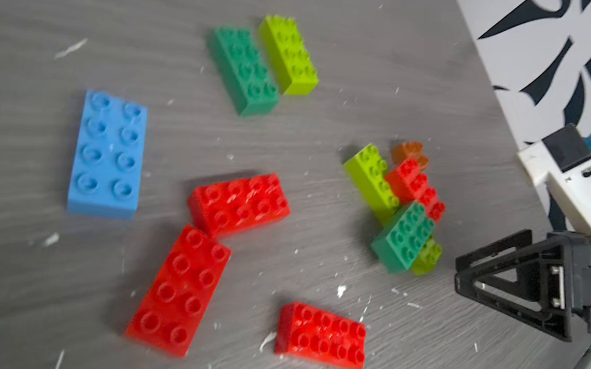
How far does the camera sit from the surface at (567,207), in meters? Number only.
0.260
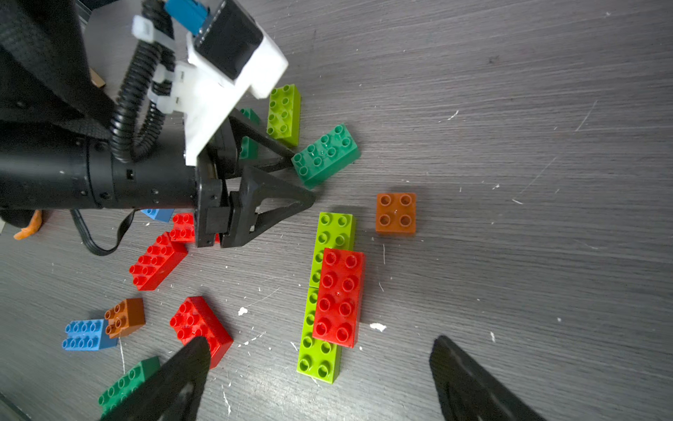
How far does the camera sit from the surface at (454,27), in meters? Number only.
0.241
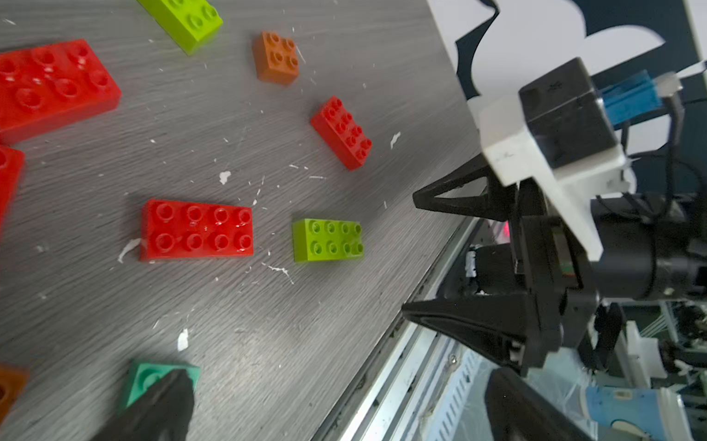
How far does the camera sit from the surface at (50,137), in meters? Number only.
0.153
